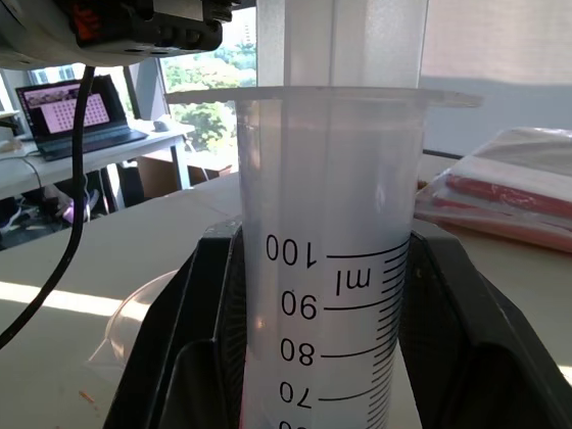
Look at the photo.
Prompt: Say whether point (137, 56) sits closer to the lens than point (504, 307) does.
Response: no

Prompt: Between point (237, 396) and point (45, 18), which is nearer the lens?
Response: point (237, 396)

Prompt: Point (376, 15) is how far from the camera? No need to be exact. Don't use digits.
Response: three inches

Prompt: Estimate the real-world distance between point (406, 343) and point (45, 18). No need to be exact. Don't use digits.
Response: six inches

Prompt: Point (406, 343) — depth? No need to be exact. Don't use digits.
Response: three inches

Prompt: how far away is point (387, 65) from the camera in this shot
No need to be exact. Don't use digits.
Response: three inches

